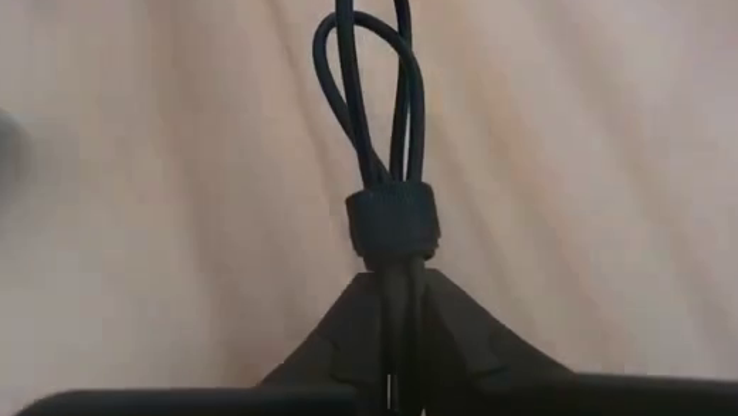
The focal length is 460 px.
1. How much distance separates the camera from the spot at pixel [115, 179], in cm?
About 14.4 cm
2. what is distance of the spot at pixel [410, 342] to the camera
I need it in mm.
About 89 mm
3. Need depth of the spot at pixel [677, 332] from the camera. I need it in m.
About 0.137 m
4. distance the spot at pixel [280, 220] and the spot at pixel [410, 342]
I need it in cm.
About 6.7 cm
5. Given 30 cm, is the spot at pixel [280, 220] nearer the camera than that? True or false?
True
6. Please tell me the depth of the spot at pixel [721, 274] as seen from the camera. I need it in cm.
About 14.1 cm
